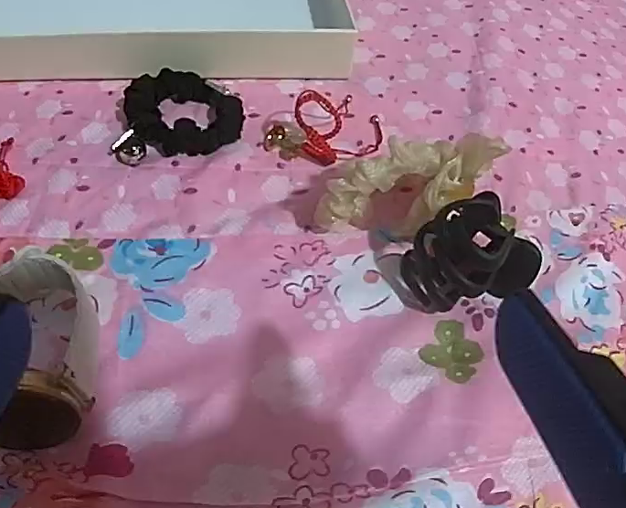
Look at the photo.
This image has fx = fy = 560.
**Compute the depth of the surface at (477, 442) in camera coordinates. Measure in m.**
Around 0.19 m.

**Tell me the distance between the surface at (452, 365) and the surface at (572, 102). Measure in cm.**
Around 21 cm.

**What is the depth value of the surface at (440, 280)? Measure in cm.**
Around 22 cm.

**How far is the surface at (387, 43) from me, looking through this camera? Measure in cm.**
Around 35 cm.

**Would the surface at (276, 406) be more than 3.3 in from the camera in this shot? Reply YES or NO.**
YES.

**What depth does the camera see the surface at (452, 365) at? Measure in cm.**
Around 22 cm.

